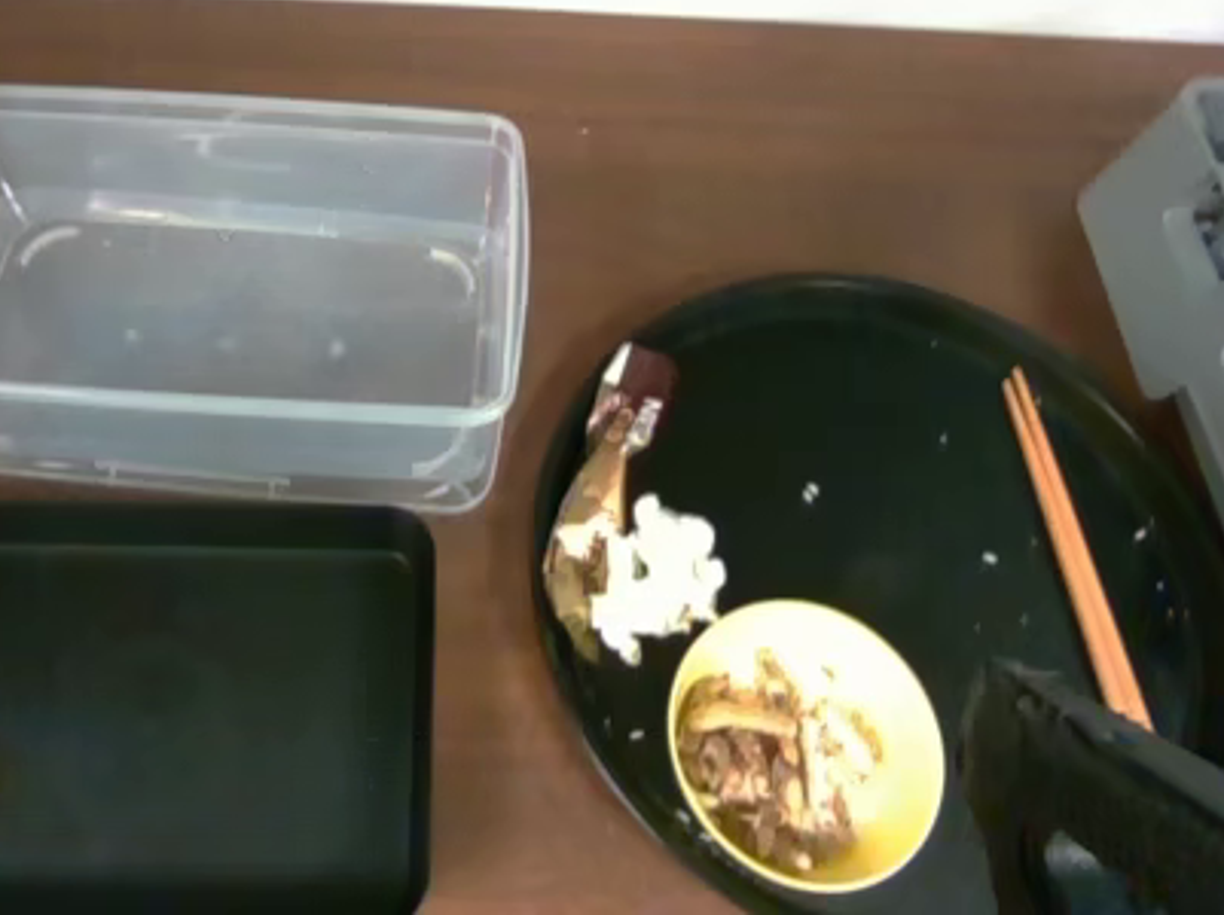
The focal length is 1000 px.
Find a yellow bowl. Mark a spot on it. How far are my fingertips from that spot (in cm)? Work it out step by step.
Where the fingertips would meet: pixel (476, 718), depth ≈ 9.5 cm
Yellow bowl: pixel (813, 638), depth ≈ 45.8 cm
Ahead = object depth − fingertip depth = 45.8 − 9.5 = 36.3 cm
Right of the fingertips ≈ 15.2 cm
Down from the fingertips ≈ 9.2 cm
Total distance = √(ahead² + right² + down²) = √(36.3² + 15.2² + 9.2²) = 40.4 cm
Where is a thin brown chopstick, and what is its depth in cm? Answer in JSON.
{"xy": [1051, 489], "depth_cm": 54.0}
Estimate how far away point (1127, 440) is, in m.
0.548
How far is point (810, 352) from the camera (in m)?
0.583
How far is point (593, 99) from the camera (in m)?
0.690
